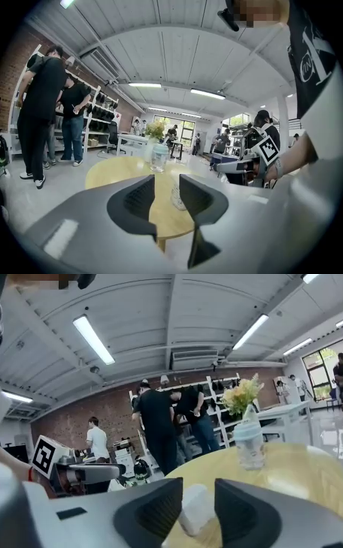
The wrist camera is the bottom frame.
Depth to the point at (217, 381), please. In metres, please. 2.823
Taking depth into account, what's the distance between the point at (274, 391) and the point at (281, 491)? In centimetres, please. 534.2
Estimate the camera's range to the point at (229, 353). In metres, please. 3.070
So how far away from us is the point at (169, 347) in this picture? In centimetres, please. 243.4
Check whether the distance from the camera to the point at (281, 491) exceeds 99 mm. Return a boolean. True
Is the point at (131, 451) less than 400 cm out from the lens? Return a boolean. True
